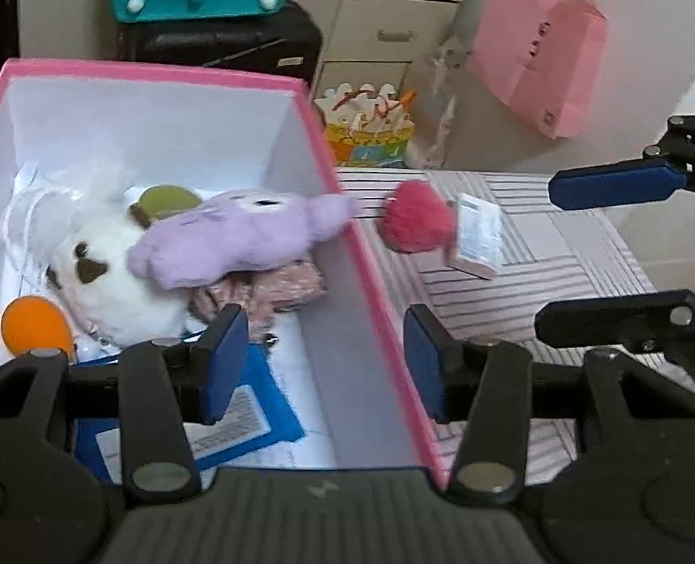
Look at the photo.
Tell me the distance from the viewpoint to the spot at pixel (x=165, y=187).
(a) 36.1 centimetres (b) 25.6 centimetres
a

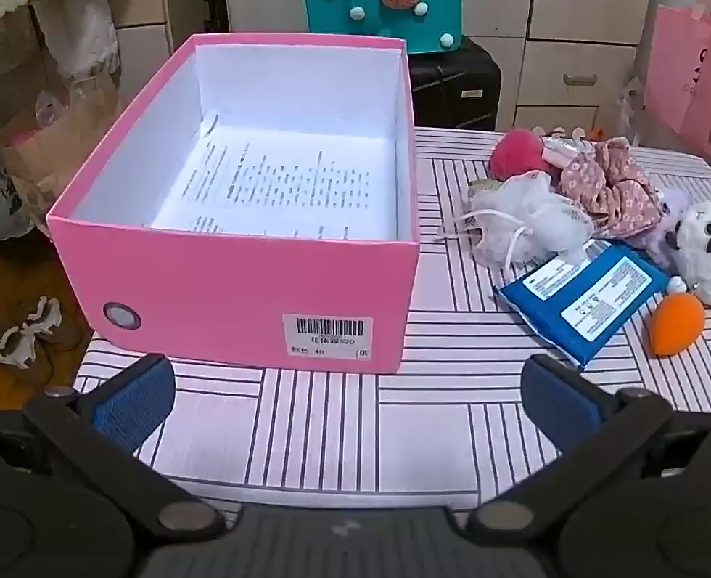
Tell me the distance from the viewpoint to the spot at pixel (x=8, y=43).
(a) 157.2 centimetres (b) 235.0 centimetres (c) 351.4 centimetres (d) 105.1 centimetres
d

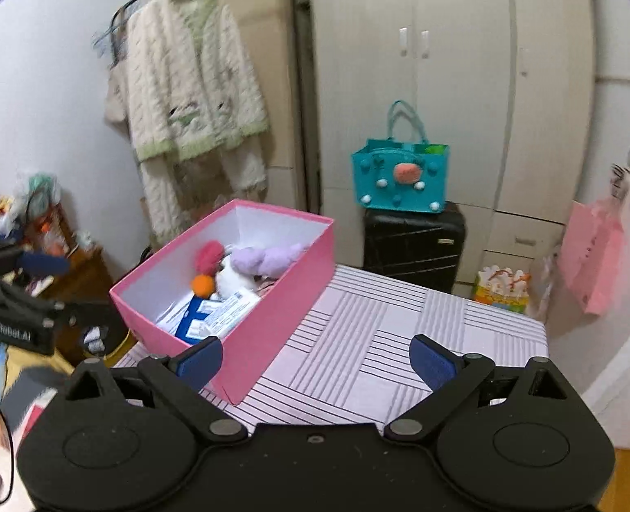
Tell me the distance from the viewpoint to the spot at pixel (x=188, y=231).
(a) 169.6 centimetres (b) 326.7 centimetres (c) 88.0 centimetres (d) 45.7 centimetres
d

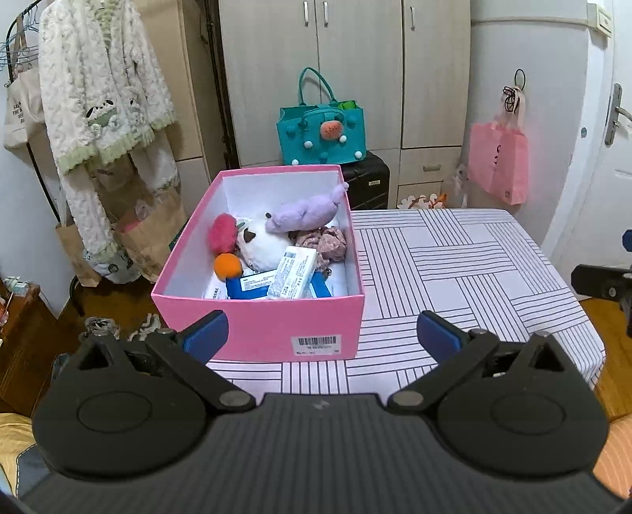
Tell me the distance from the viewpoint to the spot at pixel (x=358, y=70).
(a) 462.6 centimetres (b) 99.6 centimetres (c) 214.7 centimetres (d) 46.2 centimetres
b

